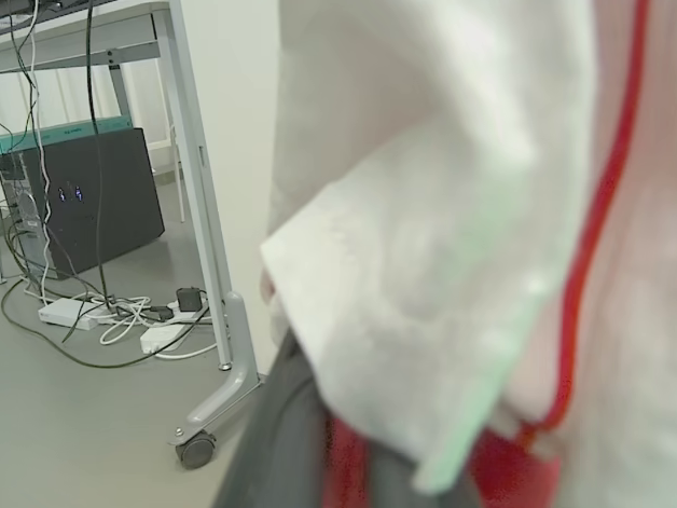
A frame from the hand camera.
Q: Of the two, the spot at 135,103 and the dark computer near 81,201, which is closest to the camera?
A: the dark computer near 81,201
Q: Compare the depth of the spot at 11,141 and the spot at 206,101; which is closer to the camera?
A: the spot at 206,101
Q: Which has more distance from the camera: the spot at 124,262 or the spot at 37,163?
A: the spot at 124,262
Q: Let me know the depth of the spot at 161,496. Give it in feet.
A: 3 feet
Q: Under 1.3 feet from the camera, the spot at 254,163? (yes/no)
A: no
Q: Estimate, in the real 3D scene, the distance from the dark computer near 81,201 to the spot at 124,262. Give it in feet.
A: 1 foot
Q: What distance separates the spot at 161,496 from the spot at 11,141? Give it in feet.
A: 4 feet
